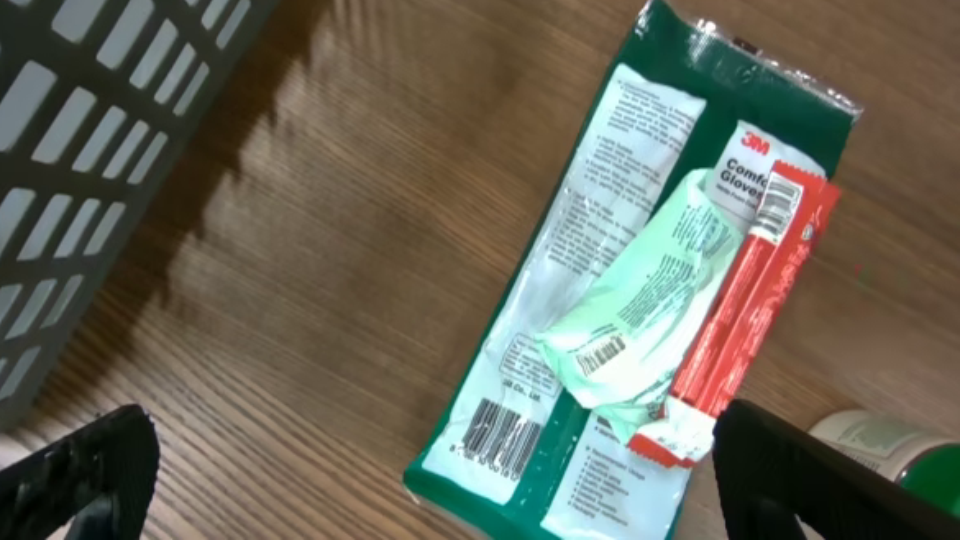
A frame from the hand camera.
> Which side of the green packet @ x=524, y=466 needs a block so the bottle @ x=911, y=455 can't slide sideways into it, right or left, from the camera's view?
right
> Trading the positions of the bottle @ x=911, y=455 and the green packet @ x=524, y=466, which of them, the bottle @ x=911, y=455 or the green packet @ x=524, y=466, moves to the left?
the bottle
